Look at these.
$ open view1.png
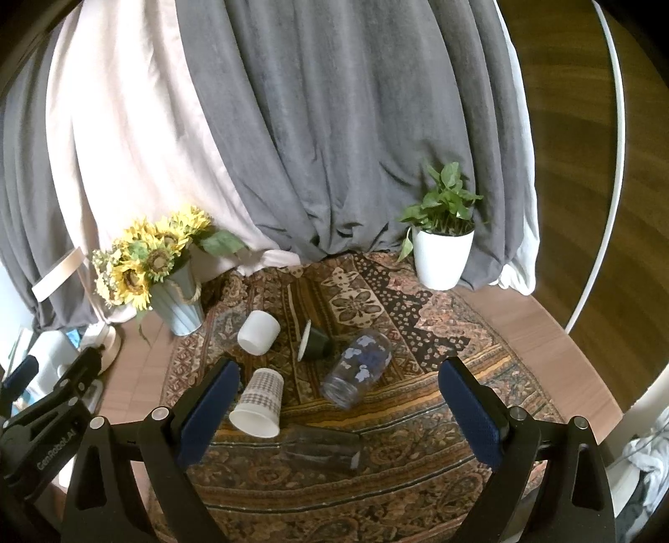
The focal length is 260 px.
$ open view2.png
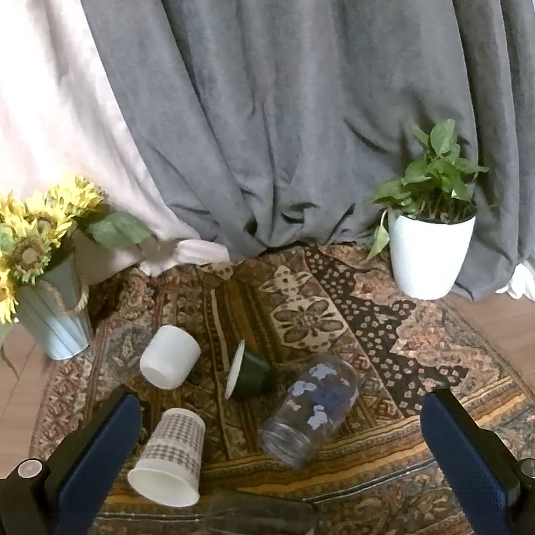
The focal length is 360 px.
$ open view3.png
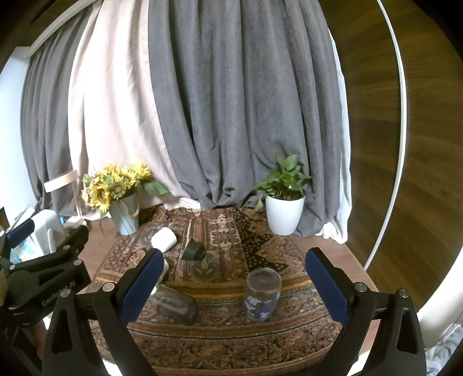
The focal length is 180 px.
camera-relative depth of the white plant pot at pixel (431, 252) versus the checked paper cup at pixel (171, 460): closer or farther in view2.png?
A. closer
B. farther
B
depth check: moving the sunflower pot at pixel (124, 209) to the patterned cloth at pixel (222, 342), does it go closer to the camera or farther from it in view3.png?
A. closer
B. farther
A
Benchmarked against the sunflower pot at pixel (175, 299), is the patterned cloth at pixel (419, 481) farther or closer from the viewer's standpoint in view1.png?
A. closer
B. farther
A
